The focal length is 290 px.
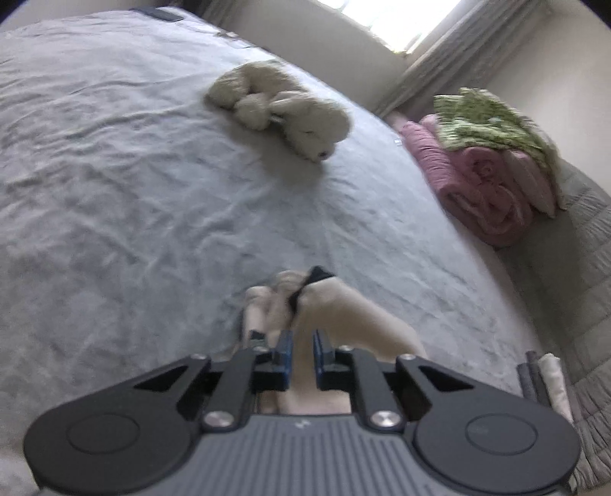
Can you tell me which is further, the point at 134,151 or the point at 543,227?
the point at 543,227

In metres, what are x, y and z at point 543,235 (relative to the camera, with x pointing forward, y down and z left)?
(0.909, -0.149, -1.047)

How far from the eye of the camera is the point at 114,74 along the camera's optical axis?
13.21 inches

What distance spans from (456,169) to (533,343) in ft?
2.25

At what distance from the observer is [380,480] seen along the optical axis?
4.3 cm

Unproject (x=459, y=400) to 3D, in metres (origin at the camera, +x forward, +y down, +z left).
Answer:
(0.063, 0.036, -0.043)

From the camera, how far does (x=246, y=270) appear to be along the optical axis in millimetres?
264

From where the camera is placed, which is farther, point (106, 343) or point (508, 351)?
point (508, 351)

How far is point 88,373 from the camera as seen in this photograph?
13.5 cm

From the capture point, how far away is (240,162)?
0.37m

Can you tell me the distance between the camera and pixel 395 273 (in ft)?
1.41

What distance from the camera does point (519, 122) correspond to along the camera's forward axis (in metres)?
0.85

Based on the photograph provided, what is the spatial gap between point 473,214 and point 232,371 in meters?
1.12

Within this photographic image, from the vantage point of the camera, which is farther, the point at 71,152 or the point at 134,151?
the point at 134,151

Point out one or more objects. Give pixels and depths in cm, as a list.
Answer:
- white plush toy [282,107]: 42.9 cm
- grey bed sheet [114,183]: 22.7 cm
- green patterned cloth [493,122]: 87.4 cm
- beige garment [343,317]: 19.8 cm

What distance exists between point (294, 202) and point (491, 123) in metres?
1.07

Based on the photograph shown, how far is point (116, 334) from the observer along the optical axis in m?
0.16

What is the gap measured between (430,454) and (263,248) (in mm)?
264
